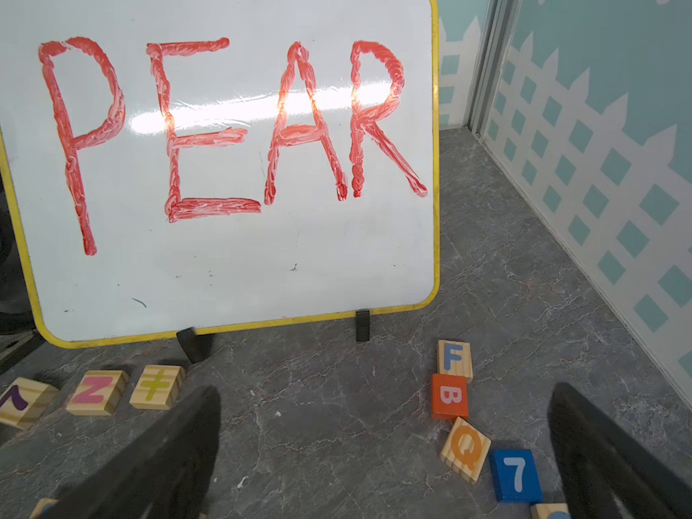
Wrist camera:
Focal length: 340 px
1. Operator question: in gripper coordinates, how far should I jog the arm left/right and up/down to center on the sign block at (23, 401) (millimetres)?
294 millimetres left; 157 millimetres down
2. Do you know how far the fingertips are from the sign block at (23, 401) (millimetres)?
approx. 353 millimetres
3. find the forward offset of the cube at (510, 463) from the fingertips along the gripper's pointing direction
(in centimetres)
approx. 9.0 centimetres
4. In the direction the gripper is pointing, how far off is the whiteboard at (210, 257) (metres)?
approx. 0.194 metres
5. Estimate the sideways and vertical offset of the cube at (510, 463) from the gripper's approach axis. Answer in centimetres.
9.5 centimetres right; 18.2 centimetres down
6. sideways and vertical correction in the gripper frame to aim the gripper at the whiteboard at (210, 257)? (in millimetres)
159 millimetres left; 76 millimetres down
